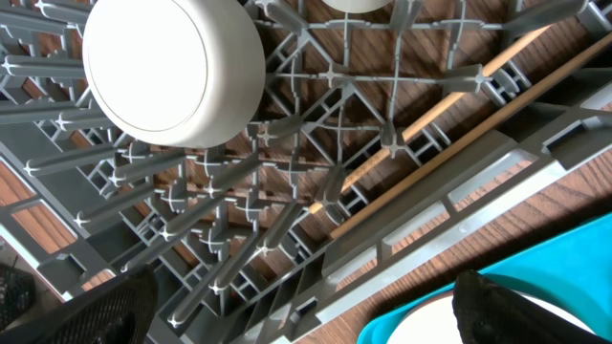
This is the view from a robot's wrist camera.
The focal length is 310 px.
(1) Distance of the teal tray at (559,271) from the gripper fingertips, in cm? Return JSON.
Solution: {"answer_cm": 27.5}
